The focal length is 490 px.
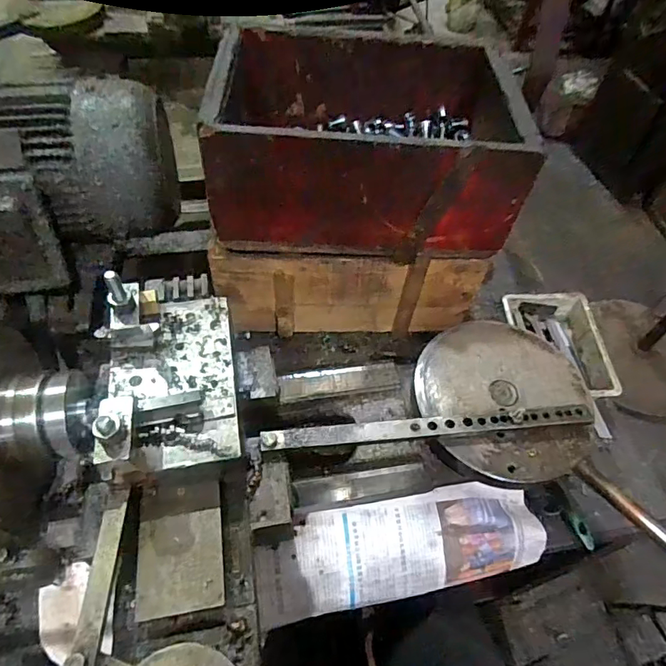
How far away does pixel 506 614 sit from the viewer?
1177 millimetres

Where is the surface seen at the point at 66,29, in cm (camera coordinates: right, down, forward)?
(-55.7, -63.4, 102.9)

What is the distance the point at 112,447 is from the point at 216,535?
0.115m

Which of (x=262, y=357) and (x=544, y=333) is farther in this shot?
(x=544, y=333)

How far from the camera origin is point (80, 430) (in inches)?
15.37

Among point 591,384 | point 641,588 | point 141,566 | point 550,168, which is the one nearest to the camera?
point 141,566

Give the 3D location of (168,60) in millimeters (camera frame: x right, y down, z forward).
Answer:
(-353, -583, 1055)

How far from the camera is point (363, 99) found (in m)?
0.690

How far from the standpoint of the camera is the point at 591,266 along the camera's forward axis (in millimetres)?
2023

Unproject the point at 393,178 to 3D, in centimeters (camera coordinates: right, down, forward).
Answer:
(6.4, -16.3, 52.1)

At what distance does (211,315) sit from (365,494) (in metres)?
0.236

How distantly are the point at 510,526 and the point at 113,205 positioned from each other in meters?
0.594

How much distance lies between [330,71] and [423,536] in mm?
591

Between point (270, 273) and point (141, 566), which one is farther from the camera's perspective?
point (270, 273)

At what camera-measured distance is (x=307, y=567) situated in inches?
20.81

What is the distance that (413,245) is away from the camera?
0.585m

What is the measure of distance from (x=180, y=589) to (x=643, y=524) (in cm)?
42.4

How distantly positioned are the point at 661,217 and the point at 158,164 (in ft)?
7.637

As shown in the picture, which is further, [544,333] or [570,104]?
[570,104]

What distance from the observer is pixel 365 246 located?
60.2cm

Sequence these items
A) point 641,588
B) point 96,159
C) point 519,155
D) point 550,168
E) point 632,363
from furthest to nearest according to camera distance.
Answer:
1. point 550,168
2. point 632,363
3. point 641,588
4. point 96,159
5. point 519,155

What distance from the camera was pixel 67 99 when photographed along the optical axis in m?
0.565

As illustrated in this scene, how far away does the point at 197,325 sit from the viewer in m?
0.493
